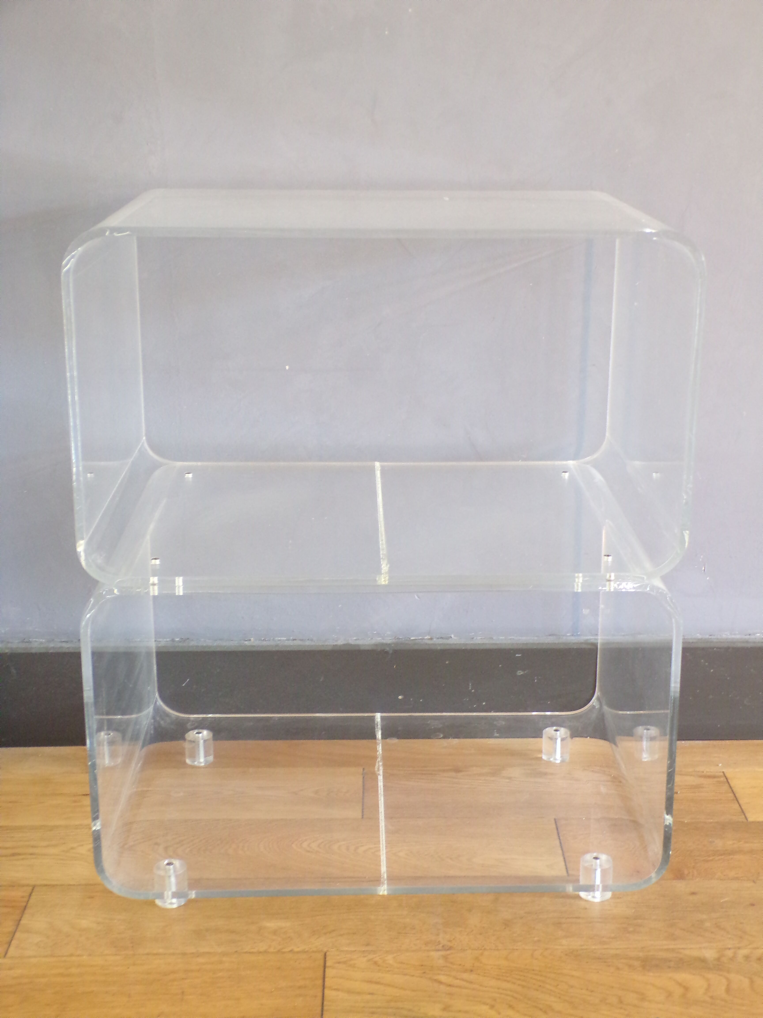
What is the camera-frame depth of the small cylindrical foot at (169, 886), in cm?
156.9
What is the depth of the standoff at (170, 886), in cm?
156.9
